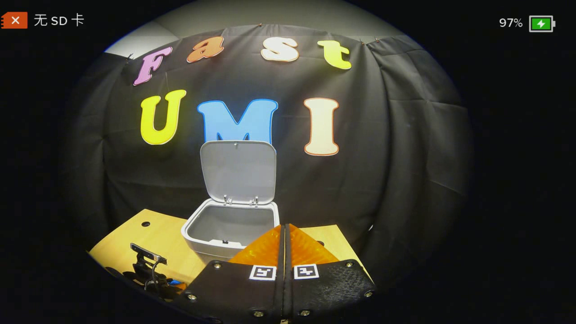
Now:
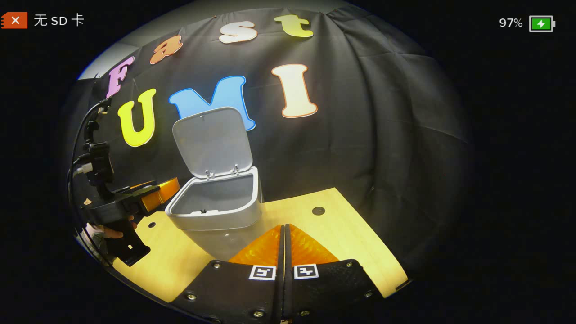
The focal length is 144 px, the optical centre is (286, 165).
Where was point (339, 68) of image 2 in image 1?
[368, 111]
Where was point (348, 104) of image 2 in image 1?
[368, 148]
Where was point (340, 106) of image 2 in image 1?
[360, 150]
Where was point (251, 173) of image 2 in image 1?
[270, 208]
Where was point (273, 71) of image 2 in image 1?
[306, 102]
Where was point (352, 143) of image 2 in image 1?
[362, 186]
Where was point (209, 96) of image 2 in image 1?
[238, 114]
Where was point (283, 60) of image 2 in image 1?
[317, 91]
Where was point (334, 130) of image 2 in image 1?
[348, 172]
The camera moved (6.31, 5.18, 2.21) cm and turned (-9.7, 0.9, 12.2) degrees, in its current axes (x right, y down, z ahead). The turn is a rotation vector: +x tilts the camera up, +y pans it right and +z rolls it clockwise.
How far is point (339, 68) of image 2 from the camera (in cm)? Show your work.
In image 1: (368, 111)
Lens distortion: too large to triangulate
Estimated depth: about 53.4 cm
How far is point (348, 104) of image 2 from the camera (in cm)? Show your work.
In image 1: (368, 148)
Lens distortion: too large to triangulate
Estimated depth: about 60.7 cm
